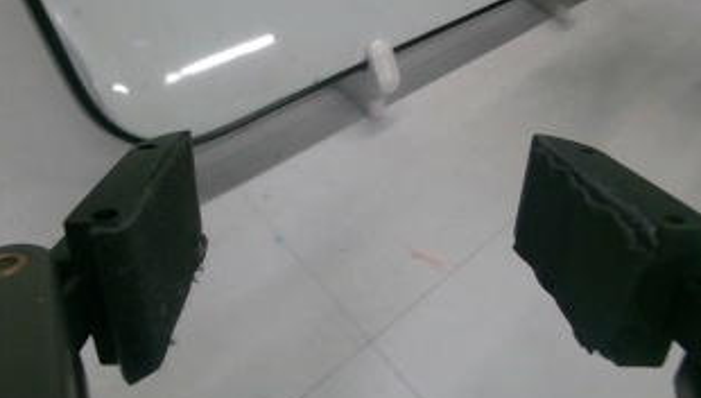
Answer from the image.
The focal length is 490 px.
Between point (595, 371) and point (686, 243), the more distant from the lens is point (595, 371).
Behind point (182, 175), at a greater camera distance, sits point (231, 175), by 10 cm.
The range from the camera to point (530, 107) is 26 cm.
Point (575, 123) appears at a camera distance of 26 cm.
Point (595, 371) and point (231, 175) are 15 cm apart.
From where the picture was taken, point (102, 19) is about 14 cm away.
